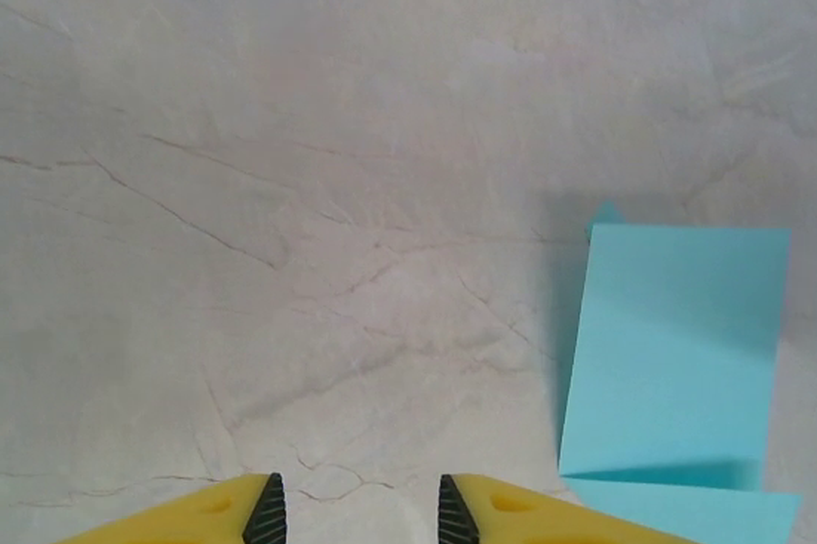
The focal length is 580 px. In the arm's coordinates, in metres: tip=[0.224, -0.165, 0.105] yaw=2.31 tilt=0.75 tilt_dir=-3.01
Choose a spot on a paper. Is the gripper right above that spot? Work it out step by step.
Paper: at (682, 303)
Spot straight below the gripper: (215, 442)
Error right in the picture ~ 0.169 m
Error up in the picture ~ 0.044 m
Picture right, in the arm's axes = (cos(yaw), sin(yaw)) = (cos(2.31), sin(2.31)) = (-0.674, 0.739)
Picture up, in the arm's axes = (-sin(yaw), cos(yaw)) = (-0.739, -0.674)
Move = error right * picture right + error up * picture up = 0.169 * (-0.674, 0.739) + 0.044 * (-0.739, -0.674) = (-0.146, 0.095) m
Target = tip + move = (0.224, -0.165) + (-0.146, 0.095) = (0.078, -0.070) m
Distance to move = sqrt((-0.146)**2 + 0.095**2) = 0.174 m
Lined up (within 0.02 m)? 0.174 >= 0.02, so no
